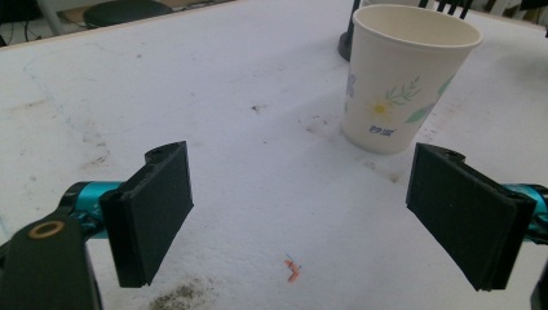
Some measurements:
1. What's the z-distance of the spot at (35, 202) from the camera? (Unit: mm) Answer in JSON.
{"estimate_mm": 155}
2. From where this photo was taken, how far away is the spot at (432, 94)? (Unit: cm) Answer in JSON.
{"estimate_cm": 16.6}
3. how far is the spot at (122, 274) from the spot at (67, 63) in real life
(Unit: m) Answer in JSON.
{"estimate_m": 0.291}
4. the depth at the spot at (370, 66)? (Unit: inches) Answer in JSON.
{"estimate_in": 6.5}
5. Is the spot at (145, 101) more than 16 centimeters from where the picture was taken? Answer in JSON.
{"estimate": true}
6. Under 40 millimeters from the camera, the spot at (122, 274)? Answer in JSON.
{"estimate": false}
